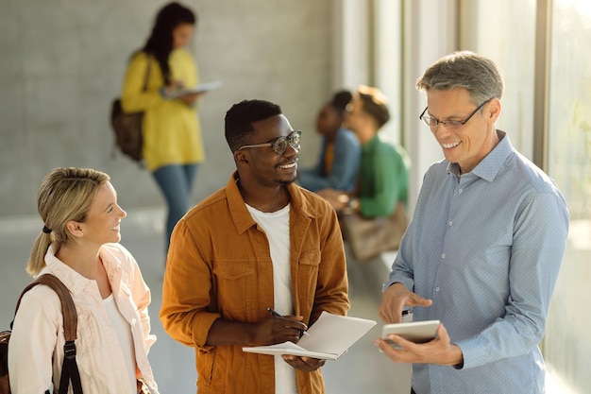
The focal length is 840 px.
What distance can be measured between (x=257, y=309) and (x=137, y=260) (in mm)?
5449

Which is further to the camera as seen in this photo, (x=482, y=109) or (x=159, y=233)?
(x=159, y=233)

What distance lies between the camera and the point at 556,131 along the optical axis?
12.6 ft

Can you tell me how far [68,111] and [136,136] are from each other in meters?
3.59

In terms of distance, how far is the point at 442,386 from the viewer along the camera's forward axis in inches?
100

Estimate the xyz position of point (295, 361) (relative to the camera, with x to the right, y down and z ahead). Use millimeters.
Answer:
(1, 513, 2625)

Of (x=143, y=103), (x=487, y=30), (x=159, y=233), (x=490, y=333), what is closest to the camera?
(x=490, y=333)

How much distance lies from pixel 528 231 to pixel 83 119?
28.4 feet

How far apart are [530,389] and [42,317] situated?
145 cm

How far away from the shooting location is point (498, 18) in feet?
15.1

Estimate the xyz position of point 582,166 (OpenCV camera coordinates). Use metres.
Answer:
(1.20, -0.13, 3.52)

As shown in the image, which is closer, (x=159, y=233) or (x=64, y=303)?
(x=64, y=303)

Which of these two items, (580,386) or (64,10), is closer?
(580,386)

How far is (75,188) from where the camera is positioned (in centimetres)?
272

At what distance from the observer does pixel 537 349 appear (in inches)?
98.3

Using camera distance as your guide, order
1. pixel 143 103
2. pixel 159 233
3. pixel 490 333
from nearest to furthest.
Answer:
pixel 490 333, pixel 143 103, pixel 159 233

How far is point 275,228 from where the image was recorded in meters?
2.79

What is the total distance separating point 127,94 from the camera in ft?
22.2

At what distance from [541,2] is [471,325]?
2.11 m

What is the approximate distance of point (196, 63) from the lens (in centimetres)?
1050

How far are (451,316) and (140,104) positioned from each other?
4.79 metres

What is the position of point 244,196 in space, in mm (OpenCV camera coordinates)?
(-171, -3, 2842)

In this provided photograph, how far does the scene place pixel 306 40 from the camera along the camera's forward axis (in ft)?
35.4
